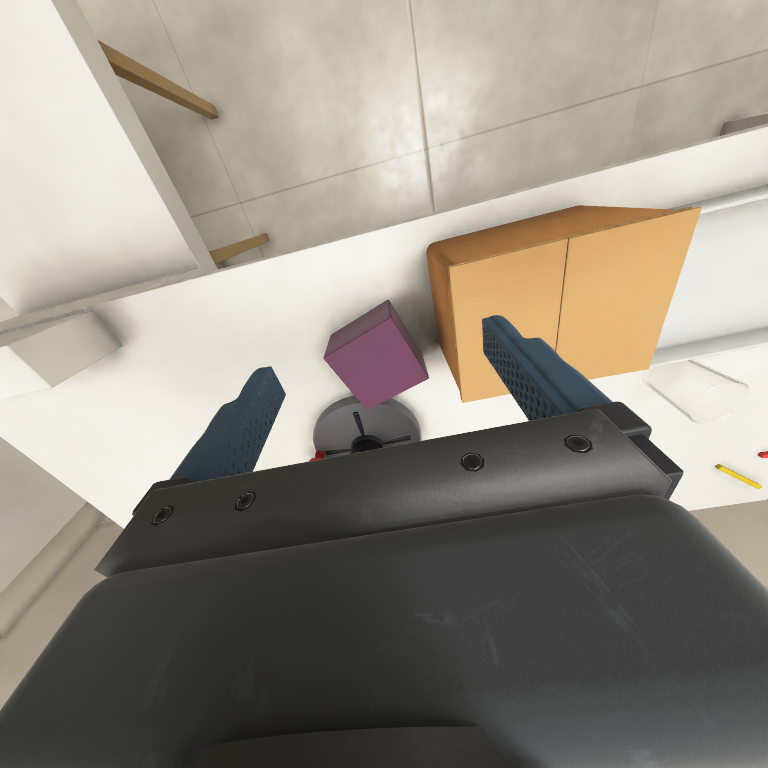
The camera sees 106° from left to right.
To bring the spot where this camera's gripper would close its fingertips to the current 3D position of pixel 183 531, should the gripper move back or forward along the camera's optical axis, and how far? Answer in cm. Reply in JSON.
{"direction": "back", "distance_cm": 9.1}

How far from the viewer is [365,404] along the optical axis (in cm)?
35.7

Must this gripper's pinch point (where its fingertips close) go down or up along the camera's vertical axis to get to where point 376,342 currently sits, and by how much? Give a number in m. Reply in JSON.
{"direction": "up", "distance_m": 0.032}

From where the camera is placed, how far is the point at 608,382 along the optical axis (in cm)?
42.7

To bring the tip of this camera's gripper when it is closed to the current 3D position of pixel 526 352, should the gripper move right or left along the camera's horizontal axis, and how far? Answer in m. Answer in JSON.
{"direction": "right", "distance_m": 0.057}

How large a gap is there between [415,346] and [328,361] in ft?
0.367

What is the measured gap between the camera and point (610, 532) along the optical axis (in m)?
0.042

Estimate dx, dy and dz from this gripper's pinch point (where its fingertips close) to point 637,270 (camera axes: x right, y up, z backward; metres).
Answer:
(0.193, 0.072, -0.061)

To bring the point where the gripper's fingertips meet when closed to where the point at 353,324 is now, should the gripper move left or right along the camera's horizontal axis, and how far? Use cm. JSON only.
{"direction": "left", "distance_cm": 3.4}

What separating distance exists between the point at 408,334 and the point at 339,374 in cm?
9.9

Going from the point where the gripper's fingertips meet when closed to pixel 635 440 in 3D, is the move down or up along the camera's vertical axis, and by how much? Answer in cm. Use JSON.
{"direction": "down", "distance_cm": 2.7}

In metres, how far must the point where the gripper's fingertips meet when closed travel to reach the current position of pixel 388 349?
0.166

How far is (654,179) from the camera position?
0.290 m

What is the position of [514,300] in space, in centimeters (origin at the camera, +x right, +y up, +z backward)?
(10.3, 6.6, -22.6)

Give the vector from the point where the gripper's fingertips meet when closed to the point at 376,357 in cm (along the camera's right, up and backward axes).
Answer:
(-0.5, 1.6, -16.9)

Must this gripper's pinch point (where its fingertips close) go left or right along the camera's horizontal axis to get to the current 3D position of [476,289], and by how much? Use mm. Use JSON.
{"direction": "right", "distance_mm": 75}

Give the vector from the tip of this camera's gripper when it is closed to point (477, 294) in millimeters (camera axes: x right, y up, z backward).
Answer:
(77, 56, -70)

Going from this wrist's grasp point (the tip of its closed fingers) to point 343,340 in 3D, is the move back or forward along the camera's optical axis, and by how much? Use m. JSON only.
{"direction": "forward", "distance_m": 0.173}

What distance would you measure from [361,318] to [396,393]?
102 mm

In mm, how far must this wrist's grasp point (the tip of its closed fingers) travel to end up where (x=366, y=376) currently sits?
183
